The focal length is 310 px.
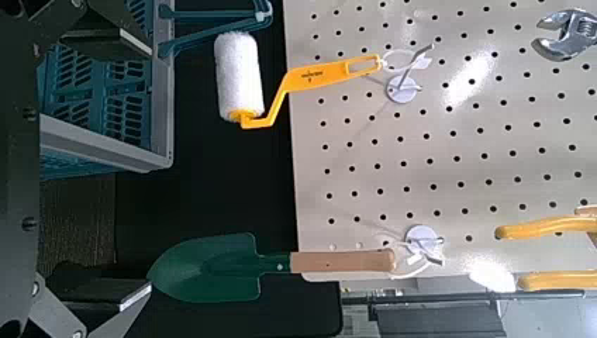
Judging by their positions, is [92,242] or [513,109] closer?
[513,109]

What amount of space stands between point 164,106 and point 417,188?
0.281 m

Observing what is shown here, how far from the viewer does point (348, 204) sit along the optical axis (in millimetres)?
347

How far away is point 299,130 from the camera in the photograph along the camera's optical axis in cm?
37.0

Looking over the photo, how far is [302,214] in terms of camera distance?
1.157 ft

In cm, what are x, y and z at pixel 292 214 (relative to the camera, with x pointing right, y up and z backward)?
(-1.0, -5.4, -37.6)

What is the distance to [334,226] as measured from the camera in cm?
34.5

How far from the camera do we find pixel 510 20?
347 mm

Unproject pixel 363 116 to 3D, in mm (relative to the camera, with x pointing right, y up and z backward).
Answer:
(75, 65, -360)

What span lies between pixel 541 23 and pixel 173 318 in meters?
0.501

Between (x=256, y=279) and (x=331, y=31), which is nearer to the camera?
(x=256, y=279)

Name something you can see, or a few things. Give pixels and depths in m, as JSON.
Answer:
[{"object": "green trowel", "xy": [225, 268], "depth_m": 0.271}, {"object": "crate", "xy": [106, 85], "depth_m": 0.321}]

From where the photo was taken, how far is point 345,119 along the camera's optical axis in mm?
363

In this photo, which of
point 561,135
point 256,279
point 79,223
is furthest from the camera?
point 79,223

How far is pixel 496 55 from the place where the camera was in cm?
34.7

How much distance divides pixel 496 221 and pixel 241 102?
11.34 inches

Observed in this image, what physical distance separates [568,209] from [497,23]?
21.9cm

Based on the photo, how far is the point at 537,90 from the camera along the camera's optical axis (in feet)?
1.086
